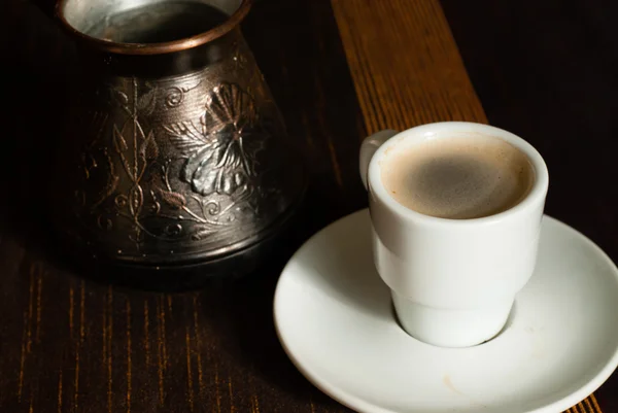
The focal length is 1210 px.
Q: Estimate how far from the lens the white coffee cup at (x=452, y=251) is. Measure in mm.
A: ~422 mm
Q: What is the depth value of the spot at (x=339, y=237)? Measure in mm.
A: ~506 mm
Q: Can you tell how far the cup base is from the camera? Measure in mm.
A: ~454 mm
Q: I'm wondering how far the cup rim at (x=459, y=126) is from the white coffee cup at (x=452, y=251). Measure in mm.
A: ~60 mm
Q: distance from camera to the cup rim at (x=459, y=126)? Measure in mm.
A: ~459 mm
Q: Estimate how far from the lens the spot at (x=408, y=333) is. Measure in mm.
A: ~469 mm
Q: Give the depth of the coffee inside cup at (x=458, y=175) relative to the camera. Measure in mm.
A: ~448 mm
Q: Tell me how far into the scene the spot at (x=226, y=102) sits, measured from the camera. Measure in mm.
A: ~482 mm
